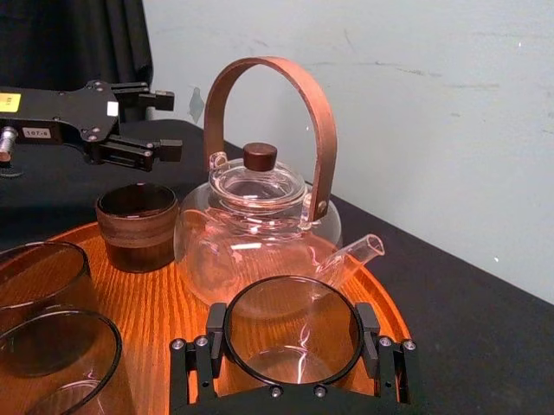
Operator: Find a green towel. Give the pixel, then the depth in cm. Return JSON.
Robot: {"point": null, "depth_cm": null}
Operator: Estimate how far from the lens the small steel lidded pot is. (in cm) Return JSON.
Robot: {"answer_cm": null}
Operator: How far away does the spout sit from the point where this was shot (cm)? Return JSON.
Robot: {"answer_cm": 24.0}
